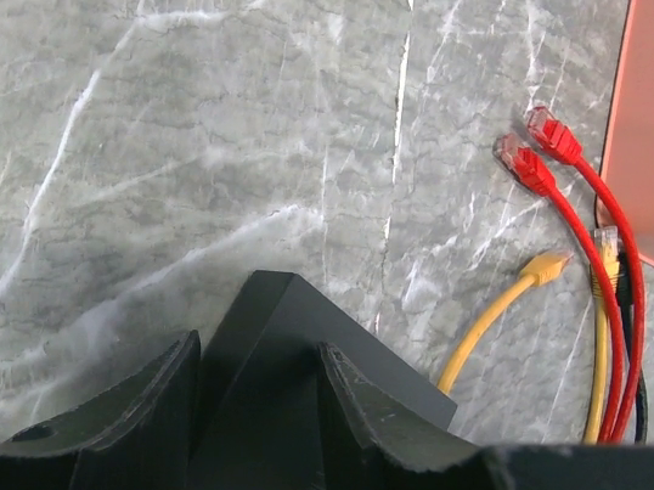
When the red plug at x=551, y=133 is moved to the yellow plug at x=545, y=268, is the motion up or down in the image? Down.
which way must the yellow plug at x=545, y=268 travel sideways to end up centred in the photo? Left.
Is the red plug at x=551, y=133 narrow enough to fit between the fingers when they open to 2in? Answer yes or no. Yes.
